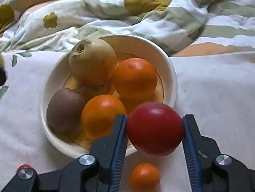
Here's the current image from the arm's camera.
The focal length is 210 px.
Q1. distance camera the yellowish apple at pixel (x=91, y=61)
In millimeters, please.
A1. Estimated at 269mm.

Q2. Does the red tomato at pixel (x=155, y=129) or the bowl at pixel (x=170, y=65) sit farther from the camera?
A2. The bowl is the more distant one.

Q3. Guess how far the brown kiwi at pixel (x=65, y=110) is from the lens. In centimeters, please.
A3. Somewhere near 24.3cm.

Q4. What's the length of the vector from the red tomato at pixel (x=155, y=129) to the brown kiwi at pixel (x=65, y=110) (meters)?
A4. My estimate is 0.184m.

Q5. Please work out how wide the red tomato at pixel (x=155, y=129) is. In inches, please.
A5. Maybe 1.1in.

